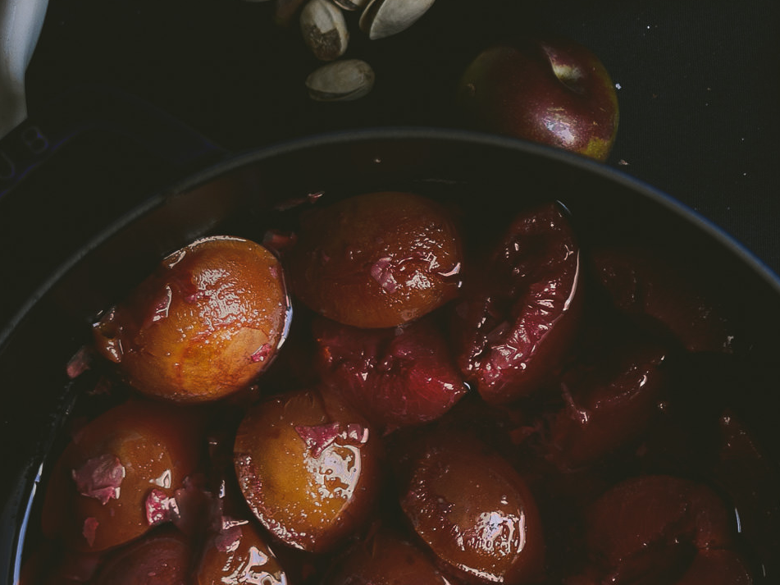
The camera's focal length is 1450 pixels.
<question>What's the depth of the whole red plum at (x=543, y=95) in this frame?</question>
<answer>Around 0.388 metres.</answer>
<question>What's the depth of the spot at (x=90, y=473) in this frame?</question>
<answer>Around 0.370 metres.</answer>
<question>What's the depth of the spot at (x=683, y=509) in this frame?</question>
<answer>Around 0.362 metres.</answer>
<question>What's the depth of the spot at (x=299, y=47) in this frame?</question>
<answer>Around 0.420 metres.</answer>
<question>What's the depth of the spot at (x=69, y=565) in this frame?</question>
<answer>Around 0.384 metres.</answer>
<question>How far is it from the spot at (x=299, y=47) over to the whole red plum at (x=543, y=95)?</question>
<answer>Around 0.075 metres.</answer>
